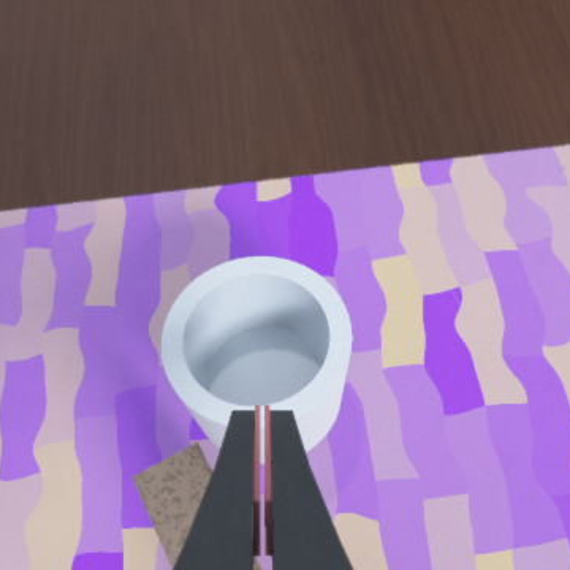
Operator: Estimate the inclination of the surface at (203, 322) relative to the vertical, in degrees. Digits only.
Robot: 4
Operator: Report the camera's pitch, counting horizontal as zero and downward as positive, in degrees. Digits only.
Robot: 59
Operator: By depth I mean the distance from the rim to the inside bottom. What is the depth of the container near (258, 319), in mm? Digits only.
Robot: 22
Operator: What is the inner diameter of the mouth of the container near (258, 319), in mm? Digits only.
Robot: 31
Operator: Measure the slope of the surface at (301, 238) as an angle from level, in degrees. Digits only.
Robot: 0
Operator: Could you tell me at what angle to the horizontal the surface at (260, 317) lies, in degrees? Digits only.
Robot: 86
